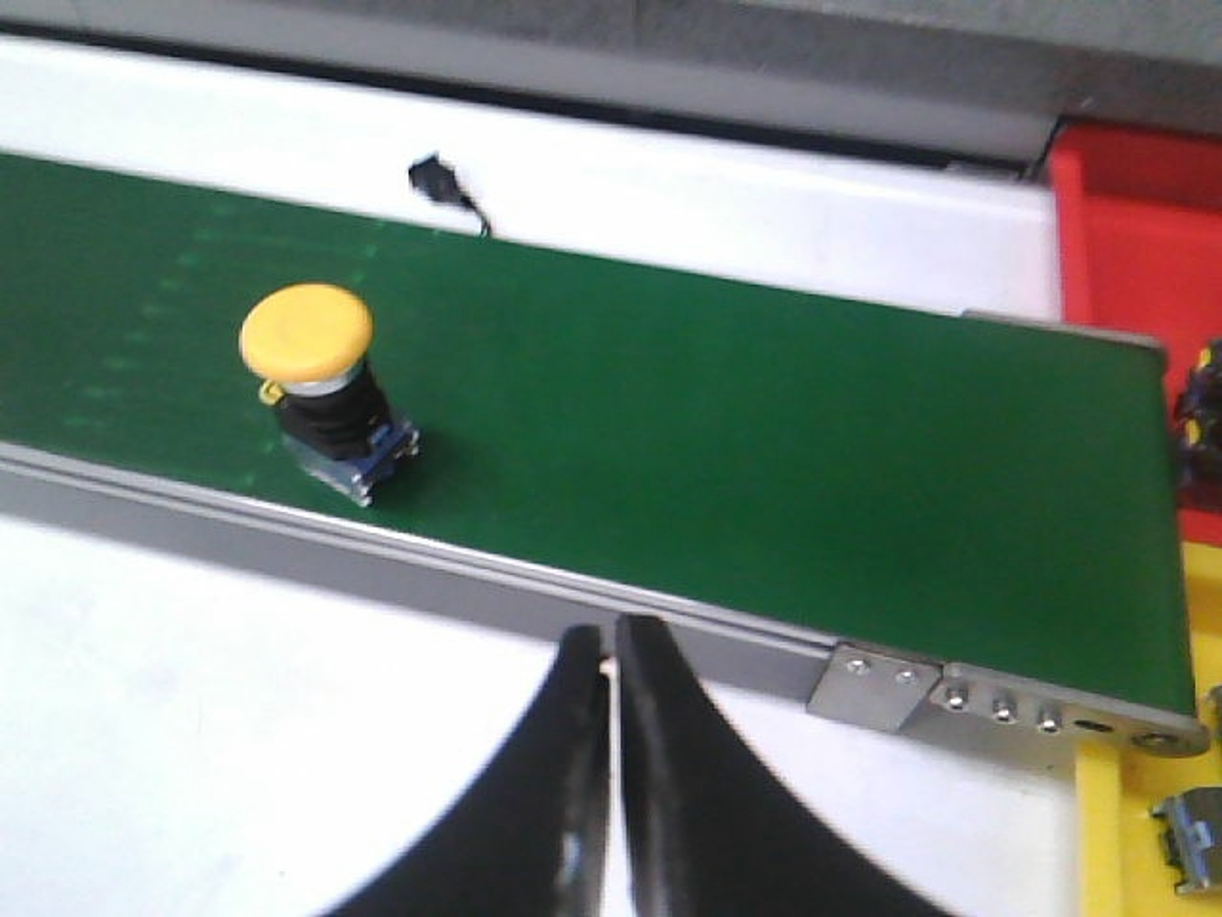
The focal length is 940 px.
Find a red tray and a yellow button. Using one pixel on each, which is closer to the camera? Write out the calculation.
Red tray: pixel (1138, 191), depth ≈ 50.2 cm
Yellow button: pixel (308, 333), depth ≈ 26.8 cm
Compare the depths: 26.8 < 50.2
Closer to the camera: yellow button
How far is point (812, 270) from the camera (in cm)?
48.6
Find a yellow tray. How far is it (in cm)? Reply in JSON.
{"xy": [1127, 879], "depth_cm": 32.2}
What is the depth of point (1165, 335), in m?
0.46
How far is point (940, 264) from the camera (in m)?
0.49
